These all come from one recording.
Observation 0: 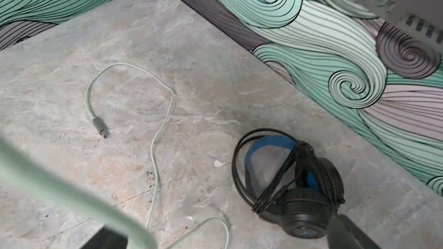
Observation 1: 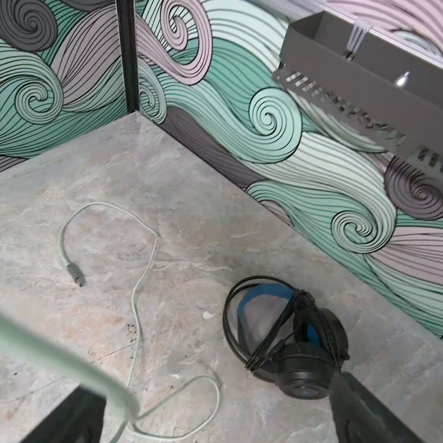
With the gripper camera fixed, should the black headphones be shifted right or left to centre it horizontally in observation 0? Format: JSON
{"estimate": "left"}
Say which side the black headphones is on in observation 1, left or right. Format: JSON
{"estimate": "right"}
